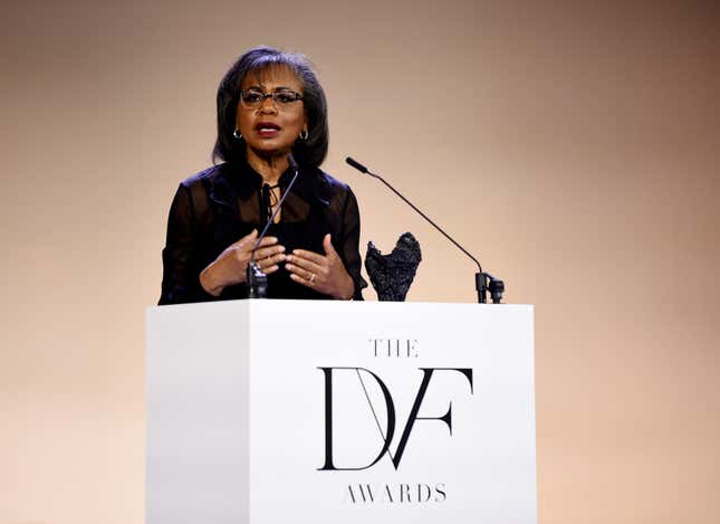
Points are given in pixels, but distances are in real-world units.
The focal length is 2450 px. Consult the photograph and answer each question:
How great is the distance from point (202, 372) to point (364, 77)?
208 inches

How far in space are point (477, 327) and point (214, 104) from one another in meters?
4.81

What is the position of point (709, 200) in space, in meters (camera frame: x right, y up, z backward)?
(1.53, 0.27, -10.73)

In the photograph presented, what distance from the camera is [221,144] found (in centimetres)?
638

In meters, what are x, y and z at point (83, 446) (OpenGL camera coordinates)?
(-1.06, -0.70, -9.37)

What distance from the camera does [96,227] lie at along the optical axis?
31.3 ft

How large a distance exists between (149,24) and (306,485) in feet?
17.2

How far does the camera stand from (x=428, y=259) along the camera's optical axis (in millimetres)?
10016

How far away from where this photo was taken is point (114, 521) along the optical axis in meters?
9.33

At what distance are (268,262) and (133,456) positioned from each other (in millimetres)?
3926

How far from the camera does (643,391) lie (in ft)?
34.2

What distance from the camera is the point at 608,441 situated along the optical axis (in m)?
10.4

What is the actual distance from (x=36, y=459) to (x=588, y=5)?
318cm

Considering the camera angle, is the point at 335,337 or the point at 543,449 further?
the point at 543,449

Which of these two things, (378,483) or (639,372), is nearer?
(378,483)

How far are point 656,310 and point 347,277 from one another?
4612mm

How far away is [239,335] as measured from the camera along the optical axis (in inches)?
184

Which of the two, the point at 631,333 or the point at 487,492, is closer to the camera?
the point at 487,492

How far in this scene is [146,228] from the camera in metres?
9.61

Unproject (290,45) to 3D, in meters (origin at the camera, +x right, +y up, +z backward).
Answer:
(-0.28, 0.87, -9.91)

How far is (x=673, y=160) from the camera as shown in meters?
10.7
